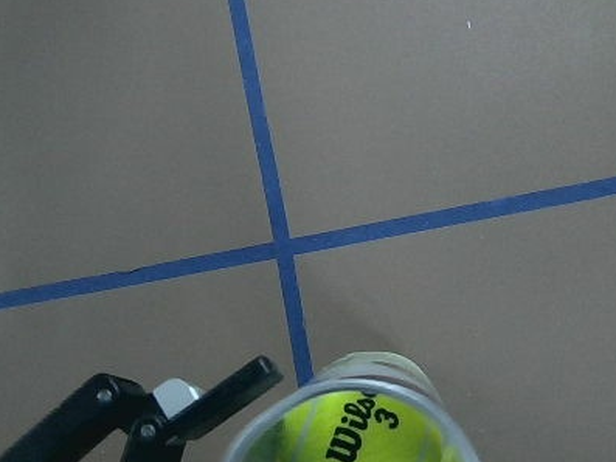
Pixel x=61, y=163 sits 444mm from the camera.
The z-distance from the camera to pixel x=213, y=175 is 431mm.
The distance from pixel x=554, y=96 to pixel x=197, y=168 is 212mm.
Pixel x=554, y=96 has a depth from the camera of 411mm.
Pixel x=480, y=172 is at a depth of 412mm.
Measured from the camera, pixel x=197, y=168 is 432mm away.
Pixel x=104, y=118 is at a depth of 443mm.
